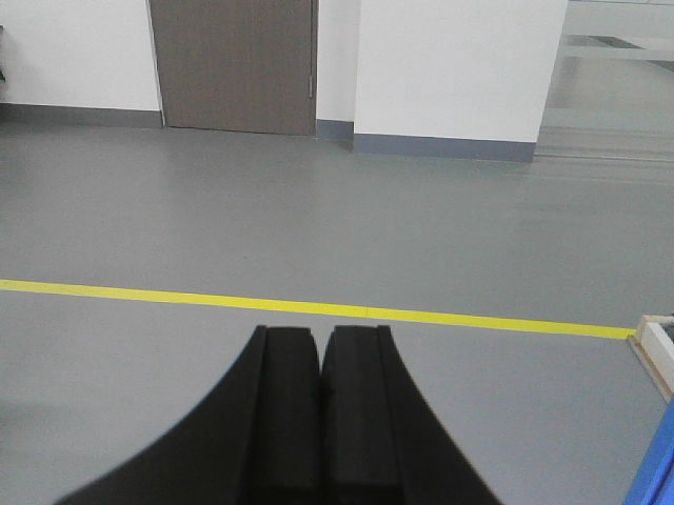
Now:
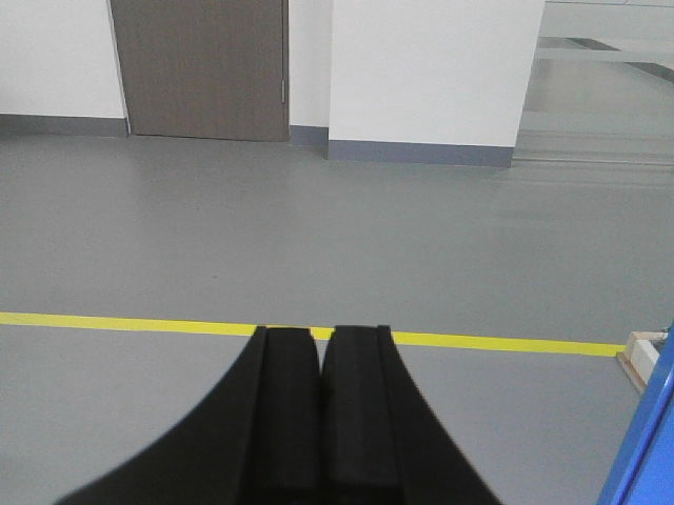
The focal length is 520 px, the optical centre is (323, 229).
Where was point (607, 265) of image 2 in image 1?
[623, 256]
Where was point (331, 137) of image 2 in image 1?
[356, 131]
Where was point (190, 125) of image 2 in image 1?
[221, 119]
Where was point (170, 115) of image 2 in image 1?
[202, 108]
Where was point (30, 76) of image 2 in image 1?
[72, 69]
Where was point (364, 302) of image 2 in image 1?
[384, 283]
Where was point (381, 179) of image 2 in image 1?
[404, 172]
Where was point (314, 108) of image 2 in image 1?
[340, 103]
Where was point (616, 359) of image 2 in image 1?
[627, 341]
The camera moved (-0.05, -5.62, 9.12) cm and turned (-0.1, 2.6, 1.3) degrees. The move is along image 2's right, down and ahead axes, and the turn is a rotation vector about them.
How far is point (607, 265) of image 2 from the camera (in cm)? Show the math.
Same point in image 1: (623, 256)
Lens distortion: small
Corrected for the turn = (623, 256) rotated by (0.1, -2.6, -1.3) degrees = (593, 248)
Disparity in y = 248 - 265 = -17 px
Pixels from centre = 248 - 229 = 19 px
Depth = (focal length * move down - pixels from centre * move ahead) / disparity = (520 * (-5.62) - 19 * 9.12) / (-17) = (-2922.4 - 173.28) / (-17) = -3095.68 / (-17) = 182.1 cm
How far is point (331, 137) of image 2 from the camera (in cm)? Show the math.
Same point in image 1: (356, 131)
Lens distortion: small
Corrected for the turn = (356, 131) rotated by (0.1, -2.6, -1.3) degrees = (330, 130)
Disparity in y = 130 - 137 = -7 px, too small to triangulate
Depth by eye ~ 265.6 cm
